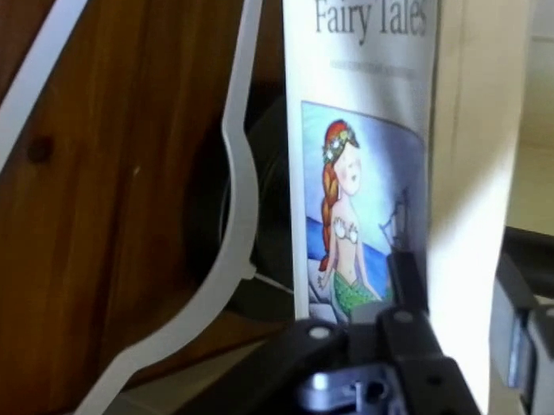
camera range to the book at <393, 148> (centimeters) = 16.4
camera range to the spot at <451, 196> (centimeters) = 15.2
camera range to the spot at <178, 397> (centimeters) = 34.0
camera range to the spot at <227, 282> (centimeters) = 30.8
